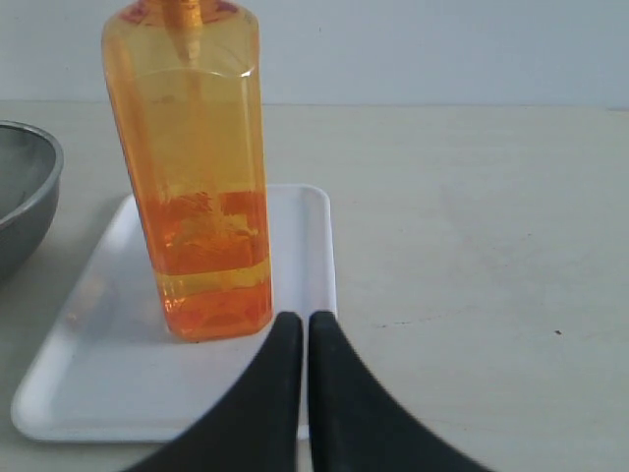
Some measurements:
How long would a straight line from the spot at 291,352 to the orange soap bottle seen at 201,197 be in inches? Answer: approximately 7.4 inches
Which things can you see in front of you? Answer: I can see an orange bottle of liquid, a white tray, part of a grey bowl, a pale tabletop and my dark gripper fingers.
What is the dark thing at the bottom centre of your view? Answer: It looks like the two dark fingers of my gripper.
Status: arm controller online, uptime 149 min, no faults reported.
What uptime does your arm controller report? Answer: My arm controller reports an uptime of 149 minutes.
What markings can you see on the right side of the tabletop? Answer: A few small dark specks
